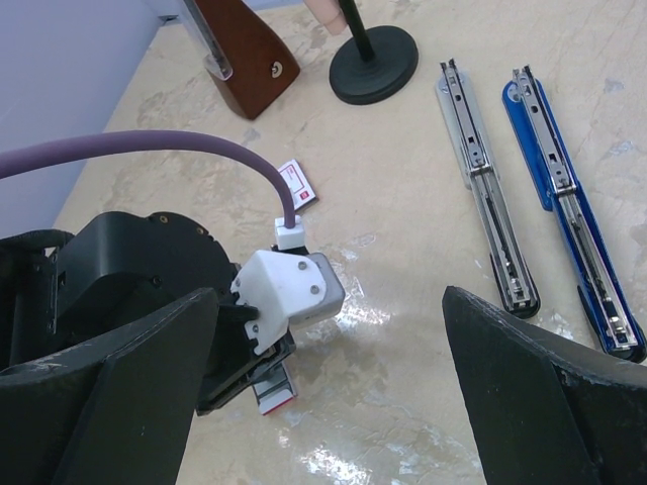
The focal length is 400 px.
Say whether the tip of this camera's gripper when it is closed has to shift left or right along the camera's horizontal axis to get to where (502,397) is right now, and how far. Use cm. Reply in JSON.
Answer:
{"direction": "right", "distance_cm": 4.4}

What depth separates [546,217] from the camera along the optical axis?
0.352 m

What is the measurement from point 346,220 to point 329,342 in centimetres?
13.1

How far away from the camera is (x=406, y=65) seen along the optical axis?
0.462m

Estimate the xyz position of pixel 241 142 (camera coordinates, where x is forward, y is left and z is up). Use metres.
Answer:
(0.552, 0.126, 0.147)

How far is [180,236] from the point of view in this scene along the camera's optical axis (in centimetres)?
20.2

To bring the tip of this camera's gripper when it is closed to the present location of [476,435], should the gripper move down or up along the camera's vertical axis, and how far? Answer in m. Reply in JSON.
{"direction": "down", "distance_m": 0.037}

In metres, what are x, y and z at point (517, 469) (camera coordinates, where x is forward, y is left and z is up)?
(0.091, -0.043, -0.051)

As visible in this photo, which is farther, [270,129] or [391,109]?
[270,129]

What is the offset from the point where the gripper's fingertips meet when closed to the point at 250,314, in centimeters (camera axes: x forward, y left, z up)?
(12.3, 5.4, -2.7)

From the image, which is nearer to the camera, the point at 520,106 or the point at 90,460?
the point at 90,460

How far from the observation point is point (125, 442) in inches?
3.40

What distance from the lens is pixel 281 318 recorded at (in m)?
0.251

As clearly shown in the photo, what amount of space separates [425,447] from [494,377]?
259 mm

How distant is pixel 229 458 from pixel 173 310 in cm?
33.6

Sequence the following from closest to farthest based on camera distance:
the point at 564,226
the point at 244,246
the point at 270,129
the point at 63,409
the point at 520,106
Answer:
the point at 63,409 < the point at 564,226 < the point at 520,106 < the point at 244,246 < the point at 270,129

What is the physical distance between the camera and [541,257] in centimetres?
34.2

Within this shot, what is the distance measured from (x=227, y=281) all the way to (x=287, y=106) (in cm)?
38.9

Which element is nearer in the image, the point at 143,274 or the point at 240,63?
the point at 143,274

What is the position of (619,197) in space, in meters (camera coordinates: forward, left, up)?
(0.334, -0.244, 0.043)

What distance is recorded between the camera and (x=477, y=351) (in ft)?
0.377

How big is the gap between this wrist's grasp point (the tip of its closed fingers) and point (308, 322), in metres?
0.122

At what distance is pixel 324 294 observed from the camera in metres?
0.259

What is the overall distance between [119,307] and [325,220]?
28.3 cm

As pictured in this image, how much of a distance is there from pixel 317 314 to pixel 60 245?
157mm

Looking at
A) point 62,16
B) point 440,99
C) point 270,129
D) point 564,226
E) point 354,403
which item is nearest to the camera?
point 564,226

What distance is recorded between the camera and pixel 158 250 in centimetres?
18.7
